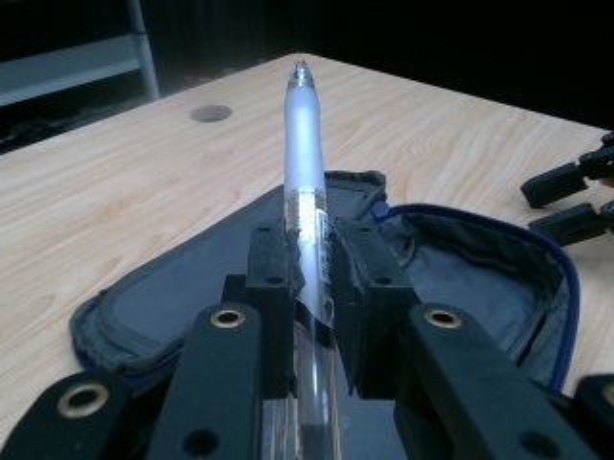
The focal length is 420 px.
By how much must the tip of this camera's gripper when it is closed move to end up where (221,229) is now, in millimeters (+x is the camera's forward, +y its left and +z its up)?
(189, 62, 8)

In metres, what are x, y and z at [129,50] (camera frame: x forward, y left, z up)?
(1.738, 0.770, 0.780)

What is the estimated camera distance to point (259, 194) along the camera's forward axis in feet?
1.190

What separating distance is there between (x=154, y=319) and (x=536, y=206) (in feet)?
0.998

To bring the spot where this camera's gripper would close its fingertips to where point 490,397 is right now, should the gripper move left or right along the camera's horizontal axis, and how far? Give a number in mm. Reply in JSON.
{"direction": "right", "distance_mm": 24}

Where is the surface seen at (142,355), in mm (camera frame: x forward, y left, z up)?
(201, 82, -63)

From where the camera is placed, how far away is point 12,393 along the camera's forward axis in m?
0.211

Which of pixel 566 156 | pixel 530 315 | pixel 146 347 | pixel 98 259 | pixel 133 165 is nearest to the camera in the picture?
pixel 146 347

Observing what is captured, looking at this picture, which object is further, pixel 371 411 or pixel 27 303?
pixel 27 303

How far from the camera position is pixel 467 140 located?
0.446 meters

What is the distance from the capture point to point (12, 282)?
10.72 inches

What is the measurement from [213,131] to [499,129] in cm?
31.1

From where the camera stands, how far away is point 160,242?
0.310 metres

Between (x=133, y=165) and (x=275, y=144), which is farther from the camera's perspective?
(x=275, y=144)

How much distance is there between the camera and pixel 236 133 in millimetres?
454

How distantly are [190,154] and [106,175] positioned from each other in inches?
3.34

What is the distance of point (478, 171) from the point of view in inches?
15.75

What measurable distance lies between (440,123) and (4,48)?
1674 millimetres

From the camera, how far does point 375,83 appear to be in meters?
0.575

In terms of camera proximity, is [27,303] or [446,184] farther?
[446,184]

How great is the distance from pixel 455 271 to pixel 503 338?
0.058 m

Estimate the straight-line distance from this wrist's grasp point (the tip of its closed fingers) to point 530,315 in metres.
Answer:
0.184

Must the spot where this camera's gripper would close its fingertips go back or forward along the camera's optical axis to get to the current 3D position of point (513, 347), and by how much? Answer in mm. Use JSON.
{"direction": "forward", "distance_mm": 113}

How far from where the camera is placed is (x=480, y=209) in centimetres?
35.4

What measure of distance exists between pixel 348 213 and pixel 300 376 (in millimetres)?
190

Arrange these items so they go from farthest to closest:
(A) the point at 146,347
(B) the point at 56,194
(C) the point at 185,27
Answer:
(C) the point at 185,27
(B) the point at 56,194
(A) the point at 146,347

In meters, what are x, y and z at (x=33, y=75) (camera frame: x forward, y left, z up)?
(1.507, 1.054, 0.598)
